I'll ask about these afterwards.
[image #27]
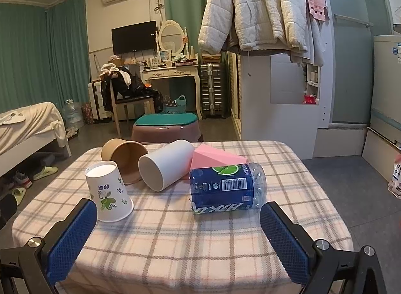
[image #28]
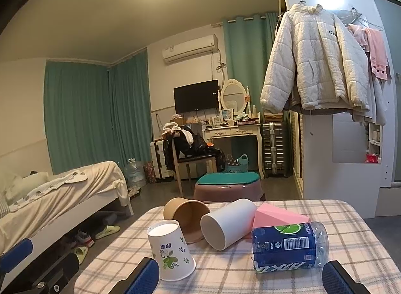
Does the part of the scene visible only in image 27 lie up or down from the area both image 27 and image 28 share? Down
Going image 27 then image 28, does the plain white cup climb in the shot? No
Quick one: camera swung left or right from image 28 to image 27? Right
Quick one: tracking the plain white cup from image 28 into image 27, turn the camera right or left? Left
